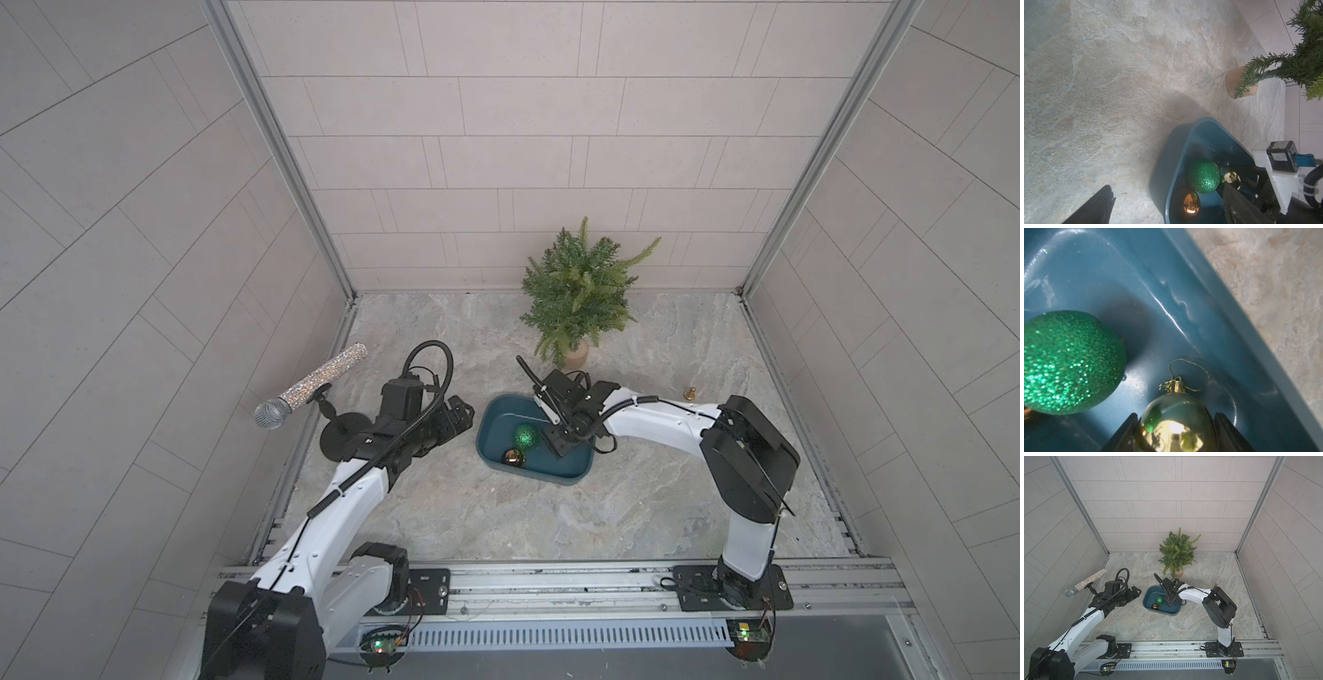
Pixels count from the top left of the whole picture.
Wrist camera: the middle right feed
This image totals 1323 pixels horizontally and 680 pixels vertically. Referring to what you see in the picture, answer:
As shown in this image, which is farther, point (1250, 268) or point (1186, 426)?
point (1250, 268)

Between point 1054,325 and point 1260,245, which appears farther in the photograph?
point 1260,245

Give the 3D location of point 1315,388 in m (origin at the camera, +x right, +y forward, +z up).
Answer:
(0.134, 0.113, -0.042)

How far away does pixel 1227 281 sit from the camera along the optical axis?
106 mm

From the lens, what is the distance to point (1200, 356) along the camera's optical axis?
4.36 inches

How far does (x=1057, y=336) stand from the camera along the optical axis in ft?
0.212

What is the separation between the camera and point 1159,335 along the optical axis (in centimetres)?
11.0

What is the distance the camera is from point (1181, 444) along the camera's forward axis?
66 millimetres

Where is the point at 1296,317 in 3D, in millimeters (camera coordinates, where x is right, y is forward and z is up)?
(106, 107, 18)

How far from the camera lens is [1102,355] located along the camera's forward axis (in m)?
0.073

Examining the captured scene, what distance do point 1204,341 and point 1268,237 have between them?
0.091 metres

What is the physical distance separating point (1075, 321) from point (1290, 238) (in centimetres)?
16.3

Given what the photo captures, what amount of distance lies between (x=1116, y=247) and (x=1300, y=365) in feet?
0.601

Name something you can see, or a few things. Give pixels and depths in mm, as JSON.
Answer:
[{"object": "pale gold bauble", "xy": [1174, 427], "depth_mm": 70}]

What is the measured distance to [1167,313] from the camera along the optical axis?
0.108m

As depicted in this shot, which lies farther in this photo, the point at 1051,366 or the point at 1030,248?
the point at 1030,248

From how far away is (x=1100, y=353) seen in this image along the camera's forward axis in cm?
7.3

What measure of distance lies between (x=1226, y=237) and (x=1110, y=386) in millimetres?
135
